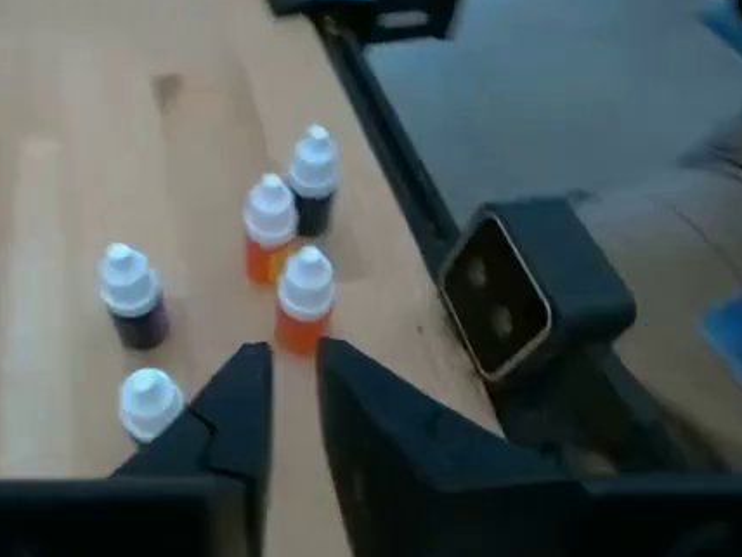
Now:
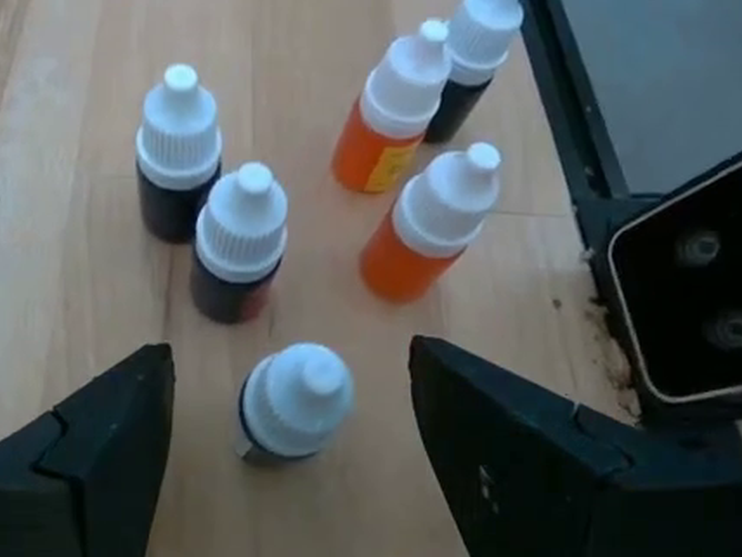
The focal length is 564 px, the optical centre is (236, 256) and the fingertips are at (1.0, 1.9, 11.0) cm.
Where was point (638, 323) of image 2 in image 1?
[466, 329]
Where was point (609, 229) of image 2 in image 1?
[439, 269]
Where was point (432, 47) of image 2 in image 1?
[274, 190]
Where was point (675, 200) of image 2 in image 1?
[460, 244]
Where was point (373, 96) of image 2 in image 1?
[253, 224]
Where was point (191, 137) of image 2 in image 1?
[133, 284]
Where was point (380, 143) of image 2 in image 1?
[266, 252]
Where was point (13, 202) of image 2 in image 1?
[27, 348]
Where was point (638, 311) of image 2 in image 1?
[464, 321]
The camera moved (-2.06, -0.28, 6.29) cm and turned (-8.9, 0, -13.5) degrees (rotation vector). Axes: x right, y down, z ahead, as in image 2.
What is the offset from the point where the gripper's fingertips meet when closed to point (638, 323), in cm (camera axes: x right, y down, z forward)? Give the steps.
Same point in image 1: (466, 329)
Lens distortion: small
Without the rotation = (466, 329) rotated by (8.9, 0, 13.5) degrees = (450, 293)
Parallax in x = 450 − 638 = -188 px
Pixels from centre = 450 − 236 = 214 px
Depth = (focal length × move right − pixels from centre × move ahead) ÷ parallax = (564 × (-2.06) − 214 × 6.29) ÷ (-188) = (-1161.84 − 1346.06) ÷ (-188) = -2507.9 ÷ (-188) = 13.3 cm
Right of the camera = (x − centre x) × depth ÷ focal length = (638 − 236) × 13.3 ÷ 564 = 9.5 cm
Down from the camera = (y − centre y) × depth ÷ focal length = (323 − 256) × 13.3 ÷ 564 = 1.6 cm
From the fingertips = (right, down, depth) − fingertips = (9.5, 1.6, 13.3) − (1.0, 1.9, 11.0) = (8.5, -0.3, 2.3) cm
If I closed now, would that point be between the fingertips? no
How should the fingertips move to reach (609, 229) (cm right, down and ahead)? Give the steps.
Same point in image 1: (439, 269)
Lens distortion: small
Without the rotation = (439, 269) rotated by (8.9, 0, 13.5) degrees = (441, 229)
Parallax in x = 441 − 609 = -168 px
Pixels from centre = 441 − 236 = 205 px
Depth = (focal length × move right − pixels from centre × move ahead) ÷ parallax = (564 × (-2.06) − 205 × 6.29) ÷ (-168) = (-1161.84 − 1289.45) ÷ (-168) = -2451.29 ÷ (-168) = 14.6 cm
Right of the camera = (x − centre x) × depth ÷ focal length = (609 − 236) × 14.6 ÷ 564 = 9.7 cm
Down from the camera = (y − centre y) × depth ÷ focal length = (229 − 256) × 14.6 ÷ 564 = -0.7 cm
From the fingertips = (right, down, depth) − fingertips = (9.7, -0.7, 14.6) − (1.0, 1.9, 11.0) = (8.7, -2.6, 3.6) cm
If I closed now, would that point be between the fingertips? no
